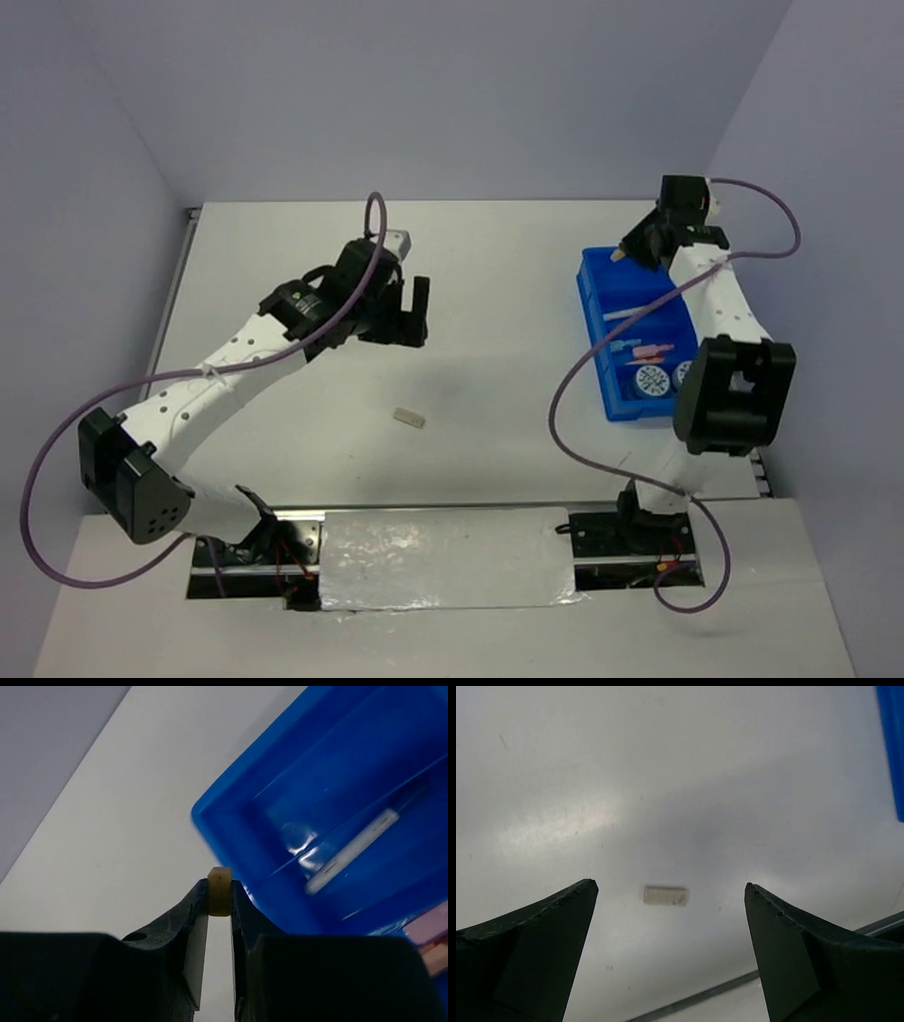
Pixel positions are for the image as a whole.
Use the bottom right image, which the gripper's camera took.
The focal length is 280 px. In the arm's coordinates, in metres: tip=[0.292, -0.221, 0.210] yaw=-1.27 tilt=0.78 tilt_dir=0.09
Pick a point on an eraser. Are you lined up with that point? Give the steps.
Eraser: at (665, 895)
Spot straight below the gripper: (643, 850)
Error right in the picture ~ 0.026 m
Error up in the picture ~ -0.056 m
Picture right, in the arm's axes = (cos(yaw), sin(yaw)) = (cos(-1.27), sin(-1.27)) = (0.296, -0.955)
Picture up, in the arm's axes = (-sin(yaw), cos(yaw)) = (0.955, 0.296)
Move = error right * picture right + error up * picture up = 0.026 * (0.296, -0.955) + (-0.056) * (0.955, 0.296) = (-0.046, -0.041) m
New position = tip + move = (0.292, -0.221) + (-0.046, -0.041) = (0.246, -0.262) m
Distance to move = sqrt((-0.046)**2 + (-0.041)**2) = 0.062 m
Lined up (within 0.02 m)? 0.062 >= 0.02, so no
